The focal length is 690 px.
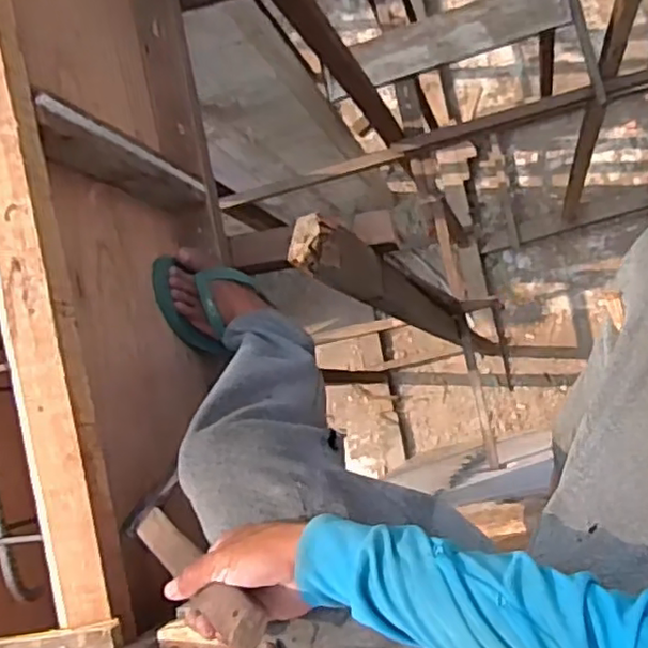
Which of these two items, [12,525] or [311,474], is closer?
[311,474]

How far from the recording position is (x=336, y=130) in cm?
285.6

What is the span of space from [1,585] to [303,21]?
1145mm

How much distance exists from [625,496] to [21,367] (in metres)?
0.573

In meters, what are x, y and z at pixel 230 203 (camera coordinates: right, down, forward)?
(-0.279, -0.370, 2.362)

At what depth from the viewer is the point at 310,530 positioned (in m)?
0.495

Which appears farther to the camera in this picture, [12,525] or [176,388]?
[176,388]

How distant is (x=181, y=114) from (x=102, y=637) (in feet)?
2.466

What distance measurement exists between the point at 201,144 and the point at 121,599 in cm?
66.3

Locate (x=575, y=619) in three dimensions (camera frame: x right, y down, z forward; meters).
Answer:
(0.142, 0.167, 0.358)

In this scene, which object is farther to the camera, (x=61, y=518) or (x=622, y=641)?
(x=61, y=518)

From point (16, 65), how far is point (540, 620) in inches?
27.96

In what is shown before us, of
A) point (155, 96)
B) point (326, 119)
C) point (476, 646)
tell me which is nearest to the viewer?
point (476, 646)

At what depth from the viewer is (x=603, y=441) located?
0.514 meters

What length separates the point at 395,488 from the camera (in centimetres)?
63.5

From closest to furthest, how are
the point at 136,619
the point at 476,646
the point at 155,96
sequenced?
the point at 476,646, the point at 136,619, the point at 155,96

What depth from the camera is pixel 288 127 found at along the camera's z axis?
2.776 meters

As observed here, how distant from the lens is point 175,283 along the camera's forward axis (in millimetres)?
1019

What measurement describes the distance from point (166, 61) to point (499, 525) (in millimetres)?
843

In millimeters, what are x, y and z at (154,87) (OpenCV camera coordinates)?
(-240, -343, 1136)

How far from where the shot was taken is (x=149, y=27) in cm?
113.1

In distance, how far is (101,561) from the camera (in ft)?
2.280

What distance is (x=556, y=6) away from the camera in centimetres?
197.2
